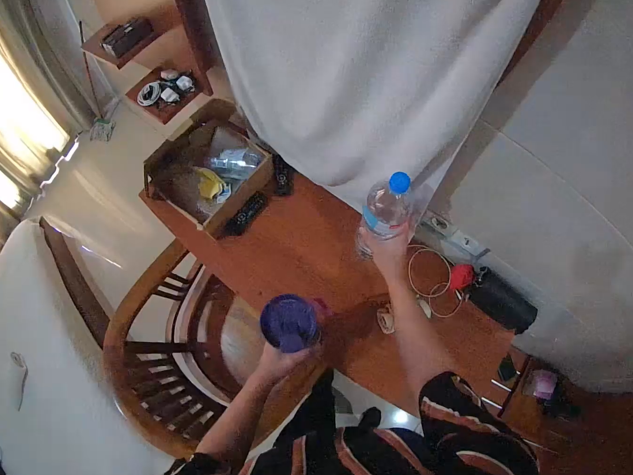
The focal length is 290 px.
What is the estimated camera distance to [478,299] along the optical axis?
637 mm

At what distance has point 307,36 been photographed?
357 millimetres

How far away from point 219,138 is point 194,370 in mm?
793

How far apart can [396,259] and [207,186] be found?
0.560 meters

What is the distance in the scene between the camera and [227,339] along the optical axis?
3.271ft

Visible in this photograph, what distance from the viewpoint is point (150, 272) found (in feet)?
2.336

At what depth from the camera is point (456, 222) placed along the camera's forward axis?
0.598 metres

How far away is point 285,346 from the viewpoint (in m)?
0.367

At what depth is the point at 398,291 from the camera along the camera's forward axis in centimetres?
53.3

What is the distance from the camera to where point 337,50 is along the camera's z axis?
34.7 centimetres

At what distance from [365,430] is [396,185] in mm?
1262

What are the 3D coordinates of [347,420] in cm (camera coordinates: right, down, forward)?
(12.2, 86.5, 116.9)

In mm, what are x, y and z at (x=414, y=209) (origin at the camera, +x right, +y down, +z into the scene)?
(196, -56, 557)

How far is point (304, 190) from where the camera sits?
30.82 inches

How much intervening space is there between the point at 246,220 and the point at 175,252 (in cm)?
25.4

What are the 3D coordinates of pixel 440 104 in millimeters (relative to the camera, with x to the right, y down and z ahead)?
(156, -171, 318)
